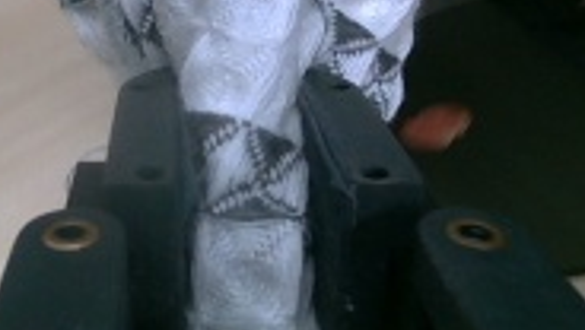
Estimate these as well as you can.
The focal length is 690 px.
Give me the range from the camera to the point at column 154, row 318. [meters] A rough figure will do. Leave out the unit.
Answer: 0.08
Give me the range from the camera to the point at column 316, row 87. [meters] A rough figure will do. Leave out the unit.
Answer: 0.10
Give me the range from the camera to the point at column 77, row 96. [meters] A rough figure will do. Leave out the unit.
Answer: 0.28
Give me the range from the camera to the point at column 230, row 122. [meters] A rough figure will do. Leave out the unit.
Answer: 0.08
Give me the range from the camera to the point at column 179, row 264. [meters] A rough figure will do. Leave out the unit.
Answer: 0.08
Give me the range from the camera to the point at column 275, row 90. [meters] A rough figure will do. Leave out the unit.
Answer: 0.09
